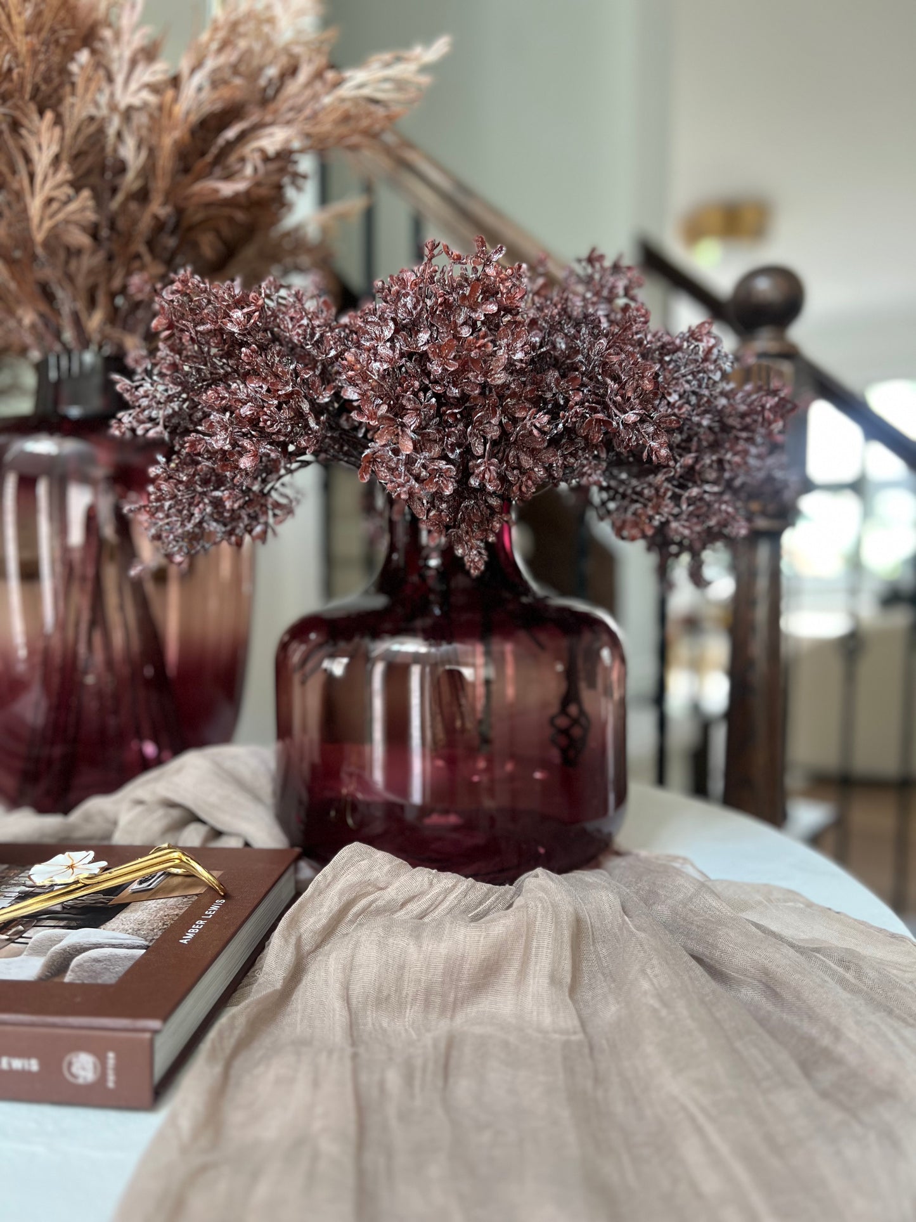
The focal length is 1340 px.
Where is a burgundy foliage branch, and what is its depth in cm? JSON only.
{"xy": [453, 404], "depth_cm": 73.7}
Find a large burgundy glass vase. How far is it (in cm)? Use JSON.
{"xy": [453, 719], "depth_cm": 82.9}
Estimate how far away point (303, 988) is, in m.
0.694
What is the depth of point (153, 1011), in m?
0.626
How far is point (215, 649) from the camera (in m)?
1.122
